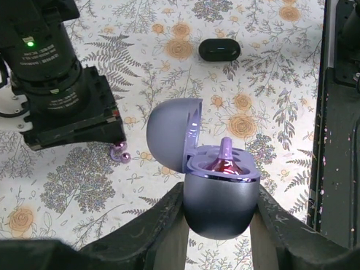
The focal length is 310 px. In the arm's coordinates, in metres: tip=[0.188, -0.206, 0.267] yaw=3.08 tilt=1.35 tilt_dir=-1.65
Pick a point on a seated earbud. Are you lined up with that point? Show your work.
Seated earbud: pixel (226, 164)
Spot straight below the gripper: (219, 190)
Gap right in the picture ≈ -0.001 m
Gap up in the picture ≈ -0.007 m (as if seen from straight overhead; perspective puts the point's pixel above the landing spot)
Picture right, in the arm's axes = (cos(yaw), sin(yaw)) = (cos(3.08), sin(3.08)) = (-0.998, 0.062)
Picture up, in the arm's axes = (-sin(yaw), cos(yaw)) = (-0.062, -0.998)
Move = gap right · picture right + gap up · picture up = -0.001 · (-0.998, 0.062) + (-0.007) · (-0.062, -0.998) = (0.001, 0.007) m
Goal = tip + move = (0.188, -0.206) + (0.001, 0.007) = (0.189, -0.199) m
Distance to move = √(0.001² + 0.007²) = 0.007 m
Lined up (within 0.02 m)? 0.007 < 0.02, so yes
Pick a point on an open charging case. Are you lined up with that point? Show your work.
Open charging case: pixel (221, 199)
Spot straight below the gripper: (219, 190)
Gap right in the picture ≈ -0.003 m
Gap up in the picture ≈ -0.019 m
Picture right, in the arm's axes = (cos(yaw), sin(yaw)) = (cos(3.08), sin(3.08)) = (-0.998, 0.062)
Picture up, in the arm's axes = (-sin(yaw), cos(yaw)) = (-0.062, -0.998)
Move = gap right · picture right + gap up · picture up = -0.003 · (-0.998, 0.062) + (-0.019) · (-0.062, -0.998) = (0.004, 0.019) m
Goal = tip + move = (0.188, -0.206) + (0.004, 0.019) = (0.192, -0.187) m
Distance to move = √(0.004² + 0.019²) = 0.019 m
Lined up (within 0.02 m)? 0.019 < 0.02, so yes
